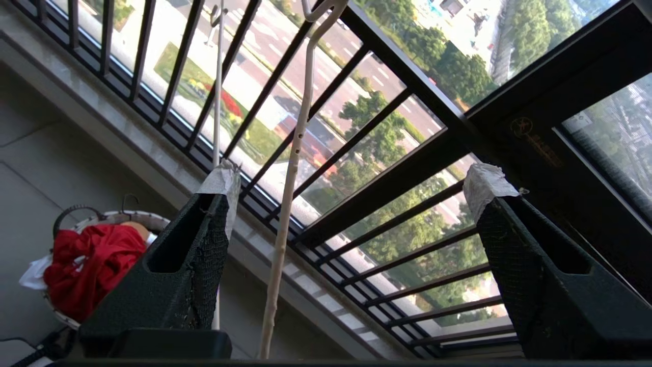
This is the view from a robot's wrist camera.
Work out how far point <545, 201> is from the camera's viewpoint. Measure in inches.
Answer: 27.5 in
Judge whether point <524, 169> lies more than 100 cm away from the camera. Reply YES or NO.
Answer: NO
